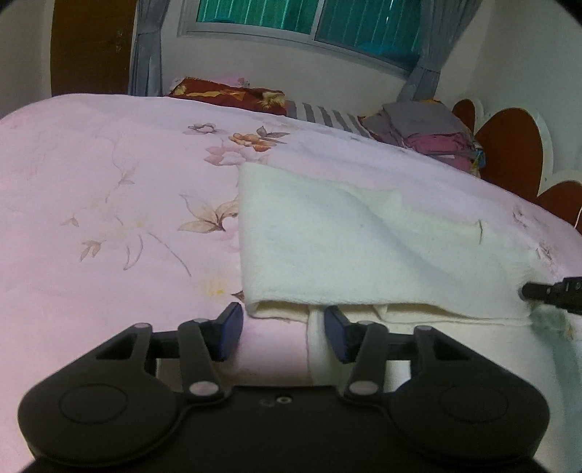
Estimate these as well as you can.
| bed pixel | (91,182) |
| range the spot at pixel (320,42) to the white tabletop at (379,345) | Not in the image |
